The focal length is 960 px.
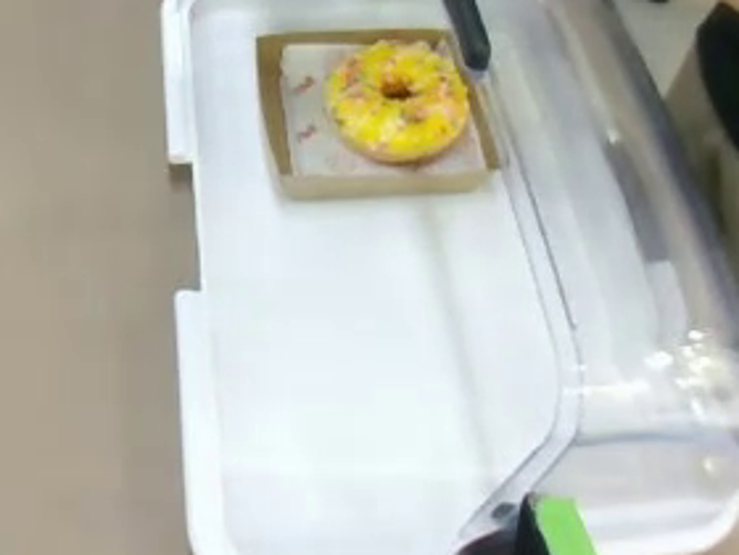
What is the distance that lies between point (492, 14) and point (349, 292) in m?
0.194

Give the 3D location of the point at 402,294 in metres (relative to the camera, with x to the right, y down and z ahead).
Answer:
(0.020, 0.010, 0.572)

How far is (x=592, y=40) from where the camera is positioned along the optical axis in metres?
0.458

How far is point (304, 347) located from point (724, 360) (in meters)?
0.245

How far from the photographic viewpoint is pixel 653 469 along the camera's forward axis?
0.417 metres

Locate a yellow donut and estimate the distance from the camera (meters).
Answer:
(399,96), 0.631 meters

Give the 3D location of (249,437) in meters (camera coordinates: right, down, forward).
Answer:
(-0.063, 0.086, 0.506)

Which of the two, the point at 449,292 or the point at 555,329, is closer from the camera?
the point at 555,329

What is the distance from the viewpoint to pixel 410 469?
51.3 centimetres

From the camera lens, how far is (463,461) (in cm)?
52.1

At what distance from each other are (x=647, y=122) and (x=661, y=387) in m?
0.134

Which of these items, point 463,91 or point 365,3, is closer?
point 463,91

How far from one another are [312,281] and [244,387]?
0.081 meters

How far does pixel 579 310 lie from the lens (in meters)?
0.369

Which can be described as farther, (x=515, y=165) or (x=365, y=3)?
(x=365, y=3)

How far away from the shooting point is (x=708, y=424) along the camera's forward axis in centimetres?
37.6

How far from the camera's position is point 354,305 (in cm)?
56.4

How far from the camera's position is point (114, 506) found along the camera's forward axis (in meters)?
0.482
